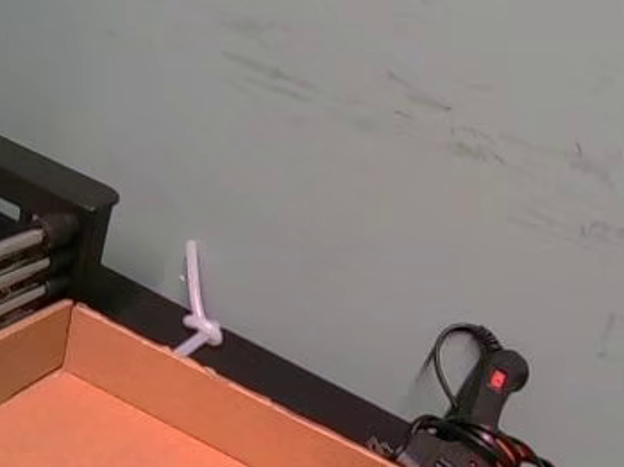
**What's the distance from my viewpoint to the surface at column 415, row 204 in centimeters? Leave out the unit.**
40.3

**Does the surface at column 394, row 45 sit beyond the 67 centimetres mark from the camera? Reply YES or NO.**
NO

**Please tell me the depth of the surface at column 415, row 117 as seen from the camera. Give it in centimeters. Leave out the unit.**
39.1

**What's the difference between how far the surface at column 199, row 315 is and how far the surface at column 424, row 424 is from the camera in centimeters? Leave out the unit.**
8.1

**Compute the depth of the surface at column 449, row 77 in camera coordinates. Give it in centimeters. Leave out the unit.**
37.9

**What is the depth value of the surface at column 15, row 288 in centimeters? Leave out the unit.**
34.8

